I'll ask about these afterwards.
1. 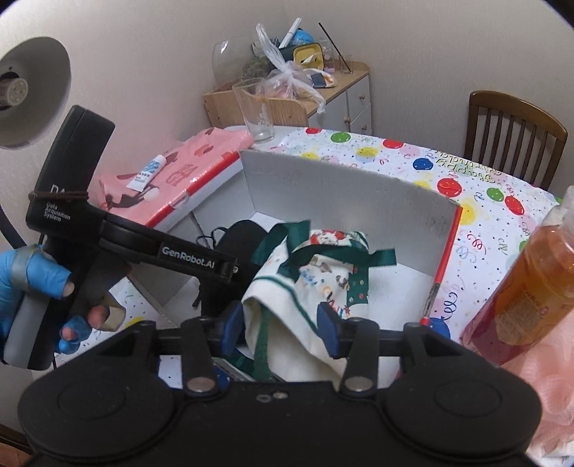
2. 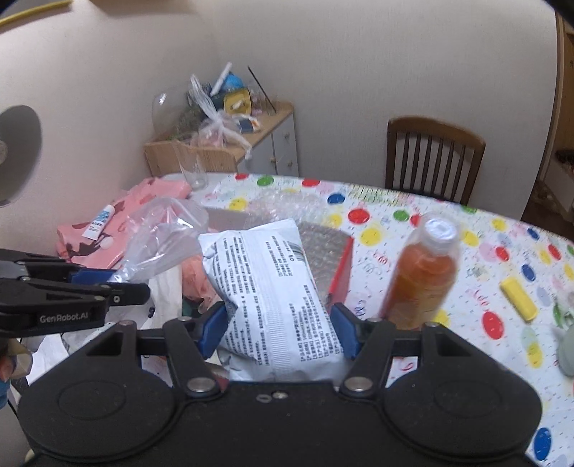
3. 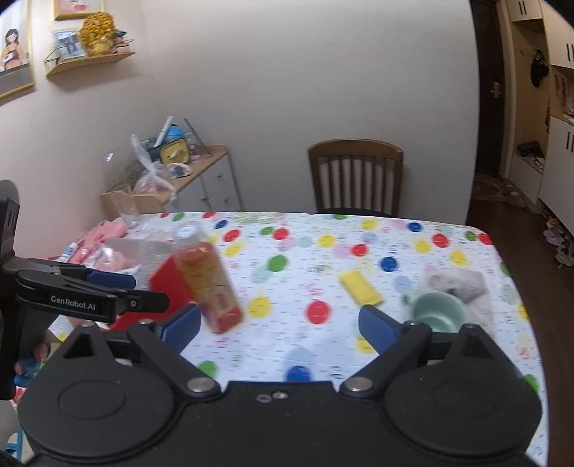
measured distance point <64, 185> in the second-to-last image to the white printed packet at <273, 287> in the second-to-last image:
720 millimetres
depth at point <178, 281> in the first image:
326 millimetres
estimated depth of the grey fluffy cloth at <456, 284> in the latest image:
343 millimetres
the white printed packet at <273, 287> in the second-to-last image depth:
133 millimetres
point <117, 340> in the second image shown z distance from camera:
75 millimetres
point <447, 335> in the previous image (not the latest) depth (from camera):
77 millimetres
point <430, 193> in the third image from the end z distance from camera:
215 millimetres
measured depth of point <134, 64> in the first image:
496 millimetres
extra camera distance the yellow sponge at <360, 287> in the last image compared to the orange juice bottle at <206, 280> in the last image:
77 millimetres
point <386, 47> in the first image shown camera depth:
793 millimetres
